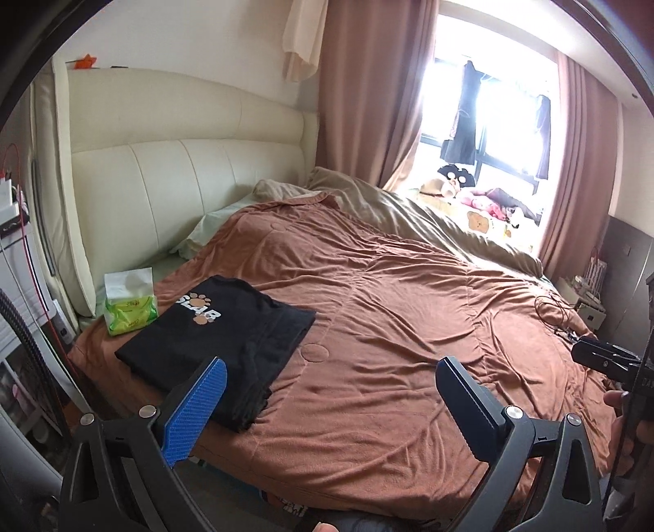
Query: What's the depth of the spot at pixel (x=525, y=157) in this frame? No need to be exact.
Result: 60 inches
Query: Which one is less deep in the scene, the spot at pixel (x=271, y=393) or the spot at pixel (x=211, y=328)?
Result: The spot at pixel (x=271, y=393)
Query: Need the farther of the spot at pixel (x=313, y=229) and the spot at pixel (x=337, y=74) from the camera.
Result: The spot at pixel (x=337, y=74)
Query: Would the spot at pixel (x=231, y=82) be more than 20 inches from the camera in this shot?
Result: Yes
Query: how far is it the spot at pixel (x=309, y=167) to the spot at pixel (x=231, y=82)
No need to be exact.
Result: 33 inches
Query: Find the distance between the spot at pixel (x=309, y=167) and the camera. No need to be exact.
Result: 62 inches
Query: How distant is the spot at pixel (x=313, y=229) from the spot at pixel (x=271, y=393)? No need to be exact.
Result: 26 inches
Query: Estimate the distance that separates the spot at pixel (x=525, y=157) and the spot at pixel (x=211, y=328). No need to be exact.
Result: 103 inches
